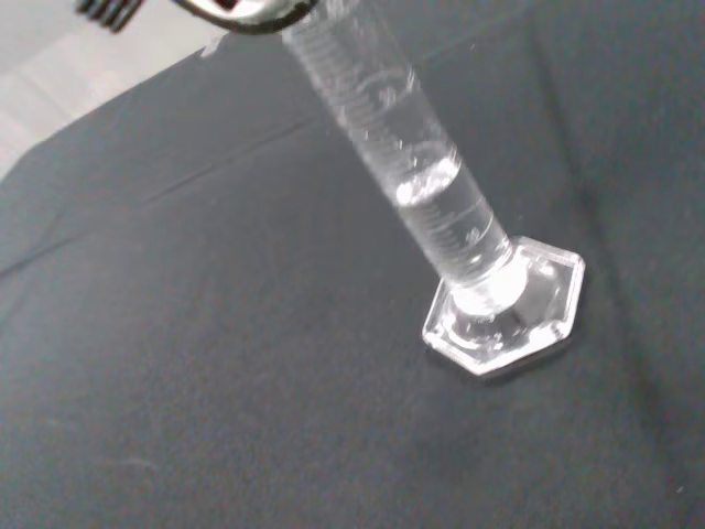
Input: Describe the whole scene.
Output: A transparent graduated cylinder with a six-sided foot stands on a dark, creased surface, partly filled with clear liquid. Part of a dark and light object, probably the gripper, shows at the top edge. A pale area is visible in the upper left corner beyond the dark surface.
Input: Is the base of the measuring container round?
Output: No, its base is hexagonal.
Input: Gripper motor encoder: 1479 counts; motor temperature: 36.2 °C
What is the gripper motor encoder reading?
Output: 1479 counts
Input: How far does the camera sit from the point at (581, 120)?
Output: That's 12.2 inches.
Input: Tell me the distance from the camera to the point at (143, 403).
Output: 13.2 inches.
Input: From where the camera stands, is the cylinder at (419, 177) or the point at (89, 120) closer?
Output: The cylinder at (419, 177) is closest.
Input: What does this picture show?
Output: A clear graduated cylinder holding some clear liquid stands on a dark surface.
